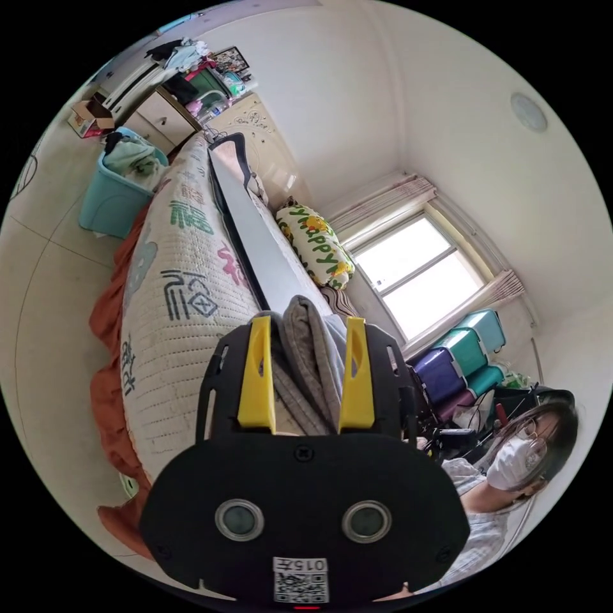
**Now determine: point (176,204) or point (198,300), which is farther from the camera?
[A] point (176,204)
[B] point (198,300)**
A

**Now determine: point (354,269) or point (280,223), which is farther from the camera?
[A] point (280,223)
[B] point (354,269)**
B

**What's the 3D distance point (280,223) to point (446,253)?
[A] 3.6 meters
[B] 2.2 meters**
B

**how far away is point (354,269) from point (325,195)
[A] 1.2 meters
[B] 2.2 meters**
A

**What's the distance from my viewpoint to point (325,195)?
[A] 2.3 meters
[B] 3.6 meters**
A

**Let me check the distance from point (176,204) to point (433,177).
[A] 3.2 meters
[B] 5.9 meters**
A

